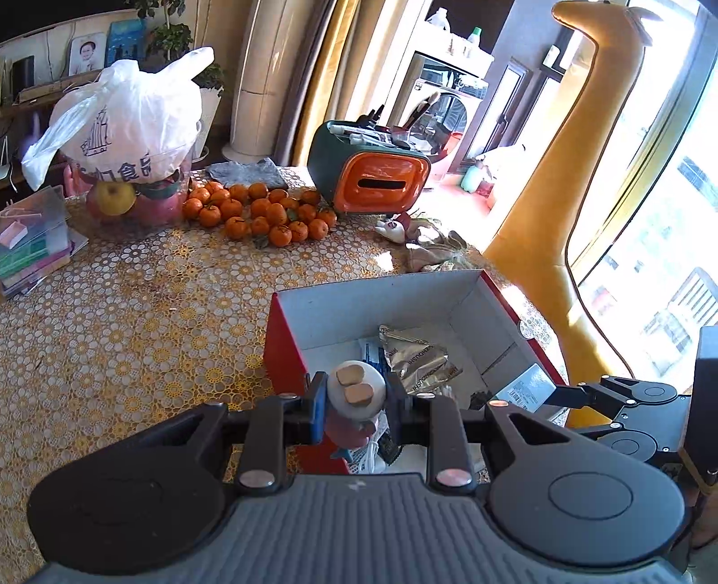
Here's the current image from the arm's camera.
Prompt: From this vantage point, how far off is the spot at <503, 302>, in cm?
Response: 40.0 centimetres

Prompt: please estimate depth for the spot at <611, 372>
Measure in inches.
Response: 24.6 inches

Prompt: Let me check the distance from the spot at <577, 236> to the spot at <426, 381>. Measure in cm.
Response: 66.9 centimetres

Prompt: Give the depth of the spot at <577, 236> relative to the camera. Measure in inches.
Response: 28.8 inches

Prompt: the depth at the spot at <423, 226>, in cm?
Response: 58.7 centimetres

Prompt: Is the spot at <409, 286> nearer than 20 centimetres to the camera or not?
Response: no

